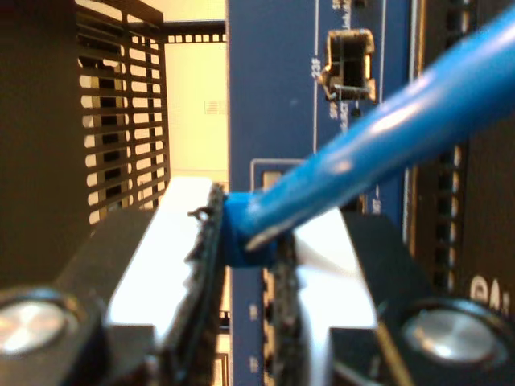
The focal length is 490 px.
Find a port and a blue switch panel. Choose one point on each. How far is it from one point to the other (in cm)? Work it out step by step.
Port: at (352, 58), depth ≈ 11.5 cm
Blue switch panel: at (282, 104), depth ≈ 12.0 cm
Gap across the image ≈ 1.9 cm
Depth gap = 12.0 − 11.5 = 0.5 cm
Total distance = √(gap across the image² + depth gap²) = √(1.9² + 0.5²) = 2.0 cm
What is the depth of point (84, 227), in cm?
35.2
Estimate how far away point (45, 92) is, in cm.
30.0
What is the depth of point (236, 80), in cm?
12.1
